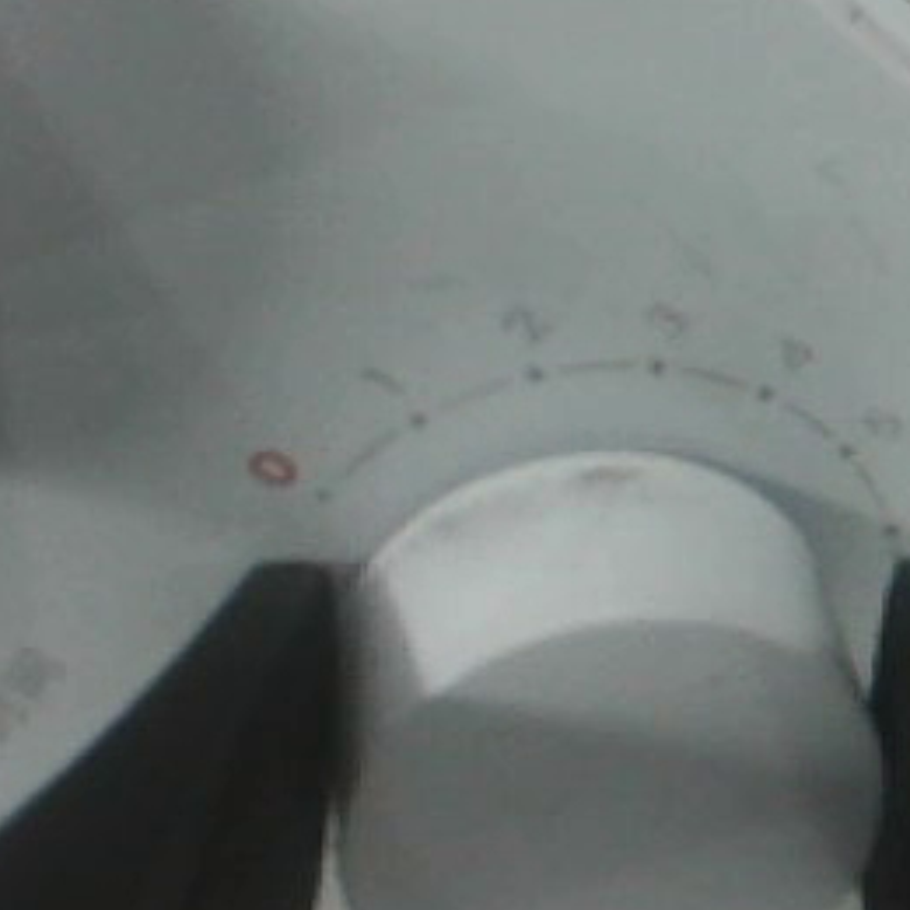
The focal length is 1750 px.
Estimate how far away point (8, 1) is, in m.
0.099
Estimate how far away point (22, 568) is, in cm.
11.5
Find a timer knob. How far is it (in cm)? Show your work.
Position in the image: (593, 817)
Edges: (351, 738), (873, 738)
Span in the image = 873 − 351 = 522 px
Real span ≈ 3.3 cm
Depth = focal length × real span / span in the image = 1750 × 3.3 / 522 = 11.1 cm
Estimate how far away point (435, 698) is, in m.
0.105
